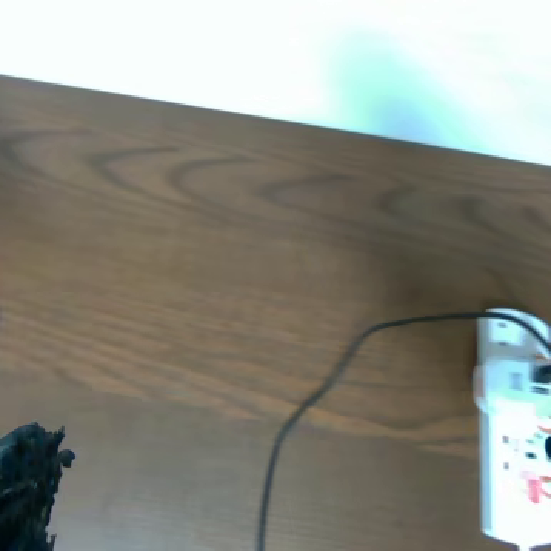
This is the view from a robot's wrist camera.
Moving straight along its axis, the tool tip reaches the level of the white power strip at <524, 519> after 22.1 centimeters.
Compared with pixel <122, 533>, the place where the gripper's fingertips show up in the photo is higher.
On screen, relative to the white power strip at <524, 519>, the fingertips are higher.
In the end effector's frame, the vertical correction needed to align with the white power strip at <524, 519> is 29.0 centimeters down.
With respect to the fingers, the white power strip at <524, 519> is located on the right.
